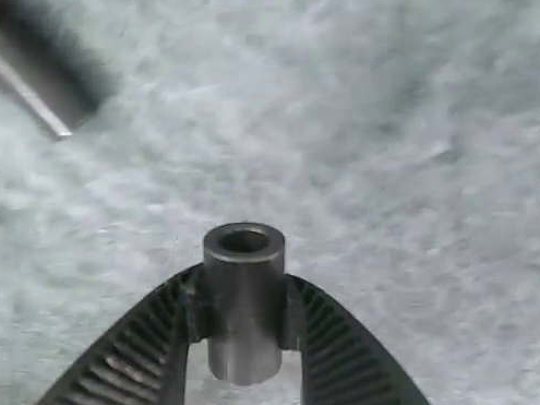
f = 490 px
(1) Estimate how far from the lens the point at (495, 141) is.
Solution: The range from the camera to the point at (495, 141) is 6.3 in.
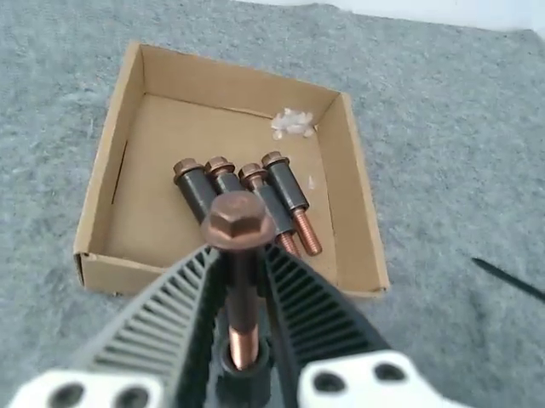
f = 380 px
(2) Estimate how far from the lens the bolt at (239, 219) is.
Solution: The range from the camera to the bolt at (239, 219) is 4.0 in.
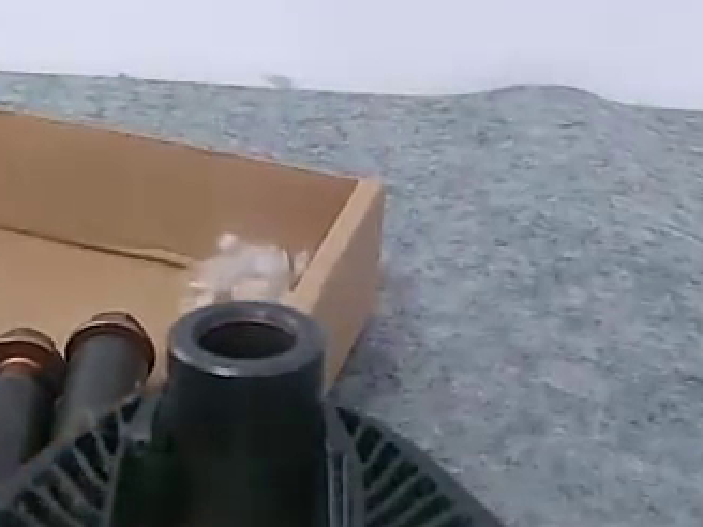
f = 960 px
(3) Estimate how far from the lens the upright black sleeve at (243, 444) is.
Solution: The range from the camera to the upright black sleeve at (243, 444) is 4.2 in.
